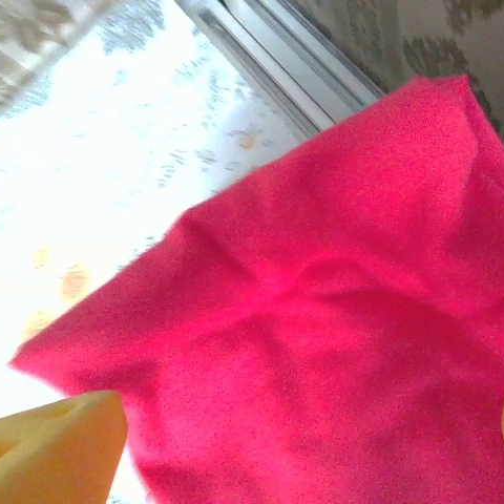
The sideways and vertical offset from the gripper's axis to the metal rail at pixel (275, 62) is 2.2 centimetres to the left and 7.1 centimetres up.
To center on the red-pink t-shirt at pixel (359, 315), the arm must translate right.
The approach-axis offset between the TCP and the metal rail at pixel (275, 62) is 22.4 centimetres.
